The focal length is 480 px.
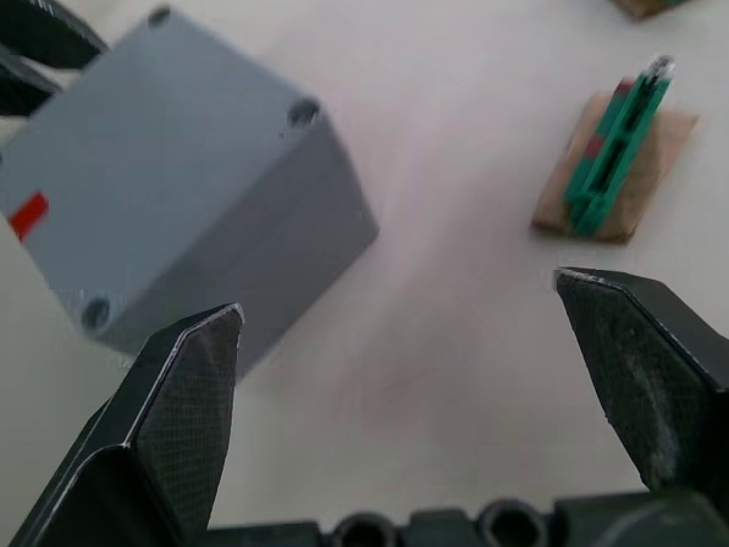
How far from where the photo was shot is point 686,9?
0.512ft

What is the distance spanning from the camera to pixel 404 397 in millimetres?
126

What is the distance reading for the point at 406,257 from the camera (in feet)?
0.48

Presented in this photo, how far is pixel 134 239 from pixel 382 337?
0.07 meters

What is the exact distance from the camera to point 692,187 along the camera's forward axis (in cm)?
13.2

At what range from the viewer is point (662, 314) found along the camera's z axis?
71mm

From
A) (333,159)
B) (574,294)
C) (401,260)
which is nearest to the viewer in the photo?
(574,294)

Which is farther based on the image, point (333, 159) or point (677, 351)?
point (333, 159)

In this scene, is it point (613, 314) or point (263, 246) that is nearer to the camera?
point (613, 314)

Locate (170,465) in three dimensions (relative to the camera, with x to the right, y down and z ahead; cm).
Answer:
(-2.6, 2.6, 6.4)

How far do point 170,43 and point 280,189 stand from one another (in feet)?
0.19

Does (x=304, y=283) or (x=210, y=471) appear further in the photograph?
(x=304, y=283)

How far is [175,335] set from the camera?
7.7 centimetres

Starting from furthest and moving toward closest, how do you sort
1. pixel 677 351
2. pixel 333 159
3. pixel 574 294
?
pixel 333 159 → pixel 574 294 → pixel 677 351

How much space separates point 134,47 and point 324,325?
0.10 meters

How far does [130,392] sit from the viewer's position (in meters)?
0.07

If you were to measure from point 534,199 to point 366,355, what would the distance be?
68 millimetres

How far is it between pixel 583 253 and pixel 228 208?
0.10m

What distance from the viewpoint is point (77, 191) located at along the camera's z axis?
0.376 ft

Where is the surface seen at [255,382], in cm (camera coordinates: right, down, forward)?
(-3.2, 3.2, 13.9)

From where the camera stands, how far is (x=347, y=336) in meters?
0.14

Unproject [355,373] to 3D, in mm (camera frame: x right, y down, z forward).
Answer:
(-2, 28, 134)

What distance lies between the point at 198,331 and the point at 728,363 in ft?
0.25
